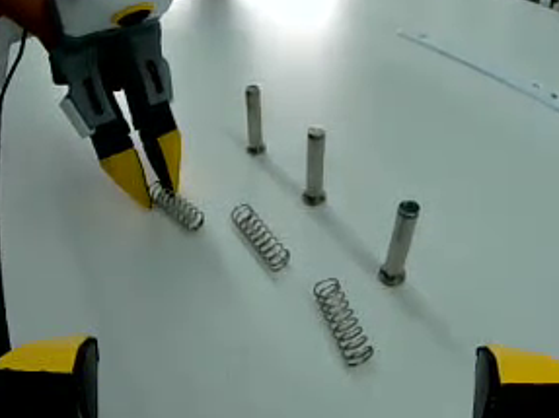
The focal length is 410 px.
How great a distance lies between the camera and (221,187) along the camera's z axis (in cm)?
30.9

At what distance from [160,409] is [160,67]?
22.6 cm

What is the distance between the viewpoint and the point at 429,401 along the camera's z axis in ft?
0.601

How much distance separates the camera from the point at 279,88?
16.92 inches

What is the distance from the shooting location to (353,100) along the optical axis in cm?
41.0

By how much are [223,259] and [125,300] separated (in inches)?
2.61

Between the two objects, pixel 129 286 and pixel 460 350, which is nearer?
pixel 460 350

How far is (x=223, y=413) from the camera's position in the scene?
183mm

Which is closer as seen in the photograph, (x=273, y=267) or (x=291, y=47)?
(x=273, y=267)

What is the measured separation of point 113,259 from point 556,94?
52.1cm

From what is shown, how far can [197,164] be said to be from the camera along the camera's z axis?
33.2 cm

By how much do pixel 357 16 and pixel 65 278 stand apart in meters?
0.609

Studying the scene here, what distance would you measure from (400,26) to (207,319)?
0.568 meters

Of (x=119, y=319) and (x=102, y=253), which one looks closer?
(x=119, y=319)

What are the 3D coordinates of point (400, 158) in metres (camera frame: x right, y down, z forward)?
(0.102, -0.041, 0.334)

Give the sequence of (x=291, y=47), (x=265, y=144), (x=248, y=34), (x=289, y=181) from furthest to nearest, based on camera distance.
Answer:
1. (x=248, y=34)
2. (x=291, y=47)
3. (x=265, y=144)
4. (x=289, y=181)

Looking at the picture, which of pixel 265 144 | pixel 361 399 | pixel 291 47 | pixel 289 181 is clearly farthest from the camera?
pixel 291 47

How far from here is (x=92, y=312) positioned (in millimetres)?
224

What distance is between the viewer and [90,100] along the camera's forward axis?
0.244 metres

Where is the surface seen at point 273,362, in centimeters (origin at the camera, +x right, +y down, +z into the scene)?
(-0.3, 8.1, 20.5)

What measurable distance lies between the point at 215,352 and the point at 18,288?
0.141m

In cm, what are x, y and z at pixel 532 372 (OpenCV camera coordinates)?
(6.6, 4.6, 8.8)

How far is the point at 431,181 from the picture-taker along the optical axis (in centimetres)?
31.0
